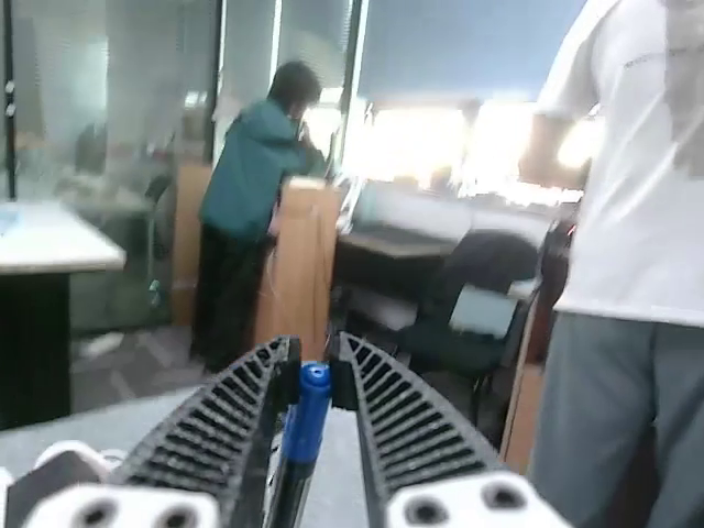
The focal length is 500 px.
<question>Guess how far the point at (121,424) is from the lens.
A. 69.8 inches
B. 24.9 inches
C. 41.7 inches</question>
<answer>B. 24.9 inches</answer>
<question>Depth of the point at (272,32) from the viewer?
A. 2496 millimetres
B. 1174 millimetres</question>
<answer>A. 2496 millimetres</answer>
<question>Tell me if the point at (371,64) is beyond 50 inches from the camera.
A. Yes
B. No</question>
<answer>A. Yes</answer>
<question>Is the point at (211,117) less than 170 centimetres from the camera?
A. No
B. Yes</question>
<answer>A. No</answer>
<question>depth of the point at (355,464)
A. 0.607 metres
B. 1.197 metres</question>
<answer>A. 0.607 metres</answer>
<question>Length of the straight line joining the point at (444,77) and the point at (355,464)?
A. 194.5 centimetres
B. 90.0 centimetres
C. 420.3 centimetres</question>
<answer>A. 194.5 centimetres</answer>
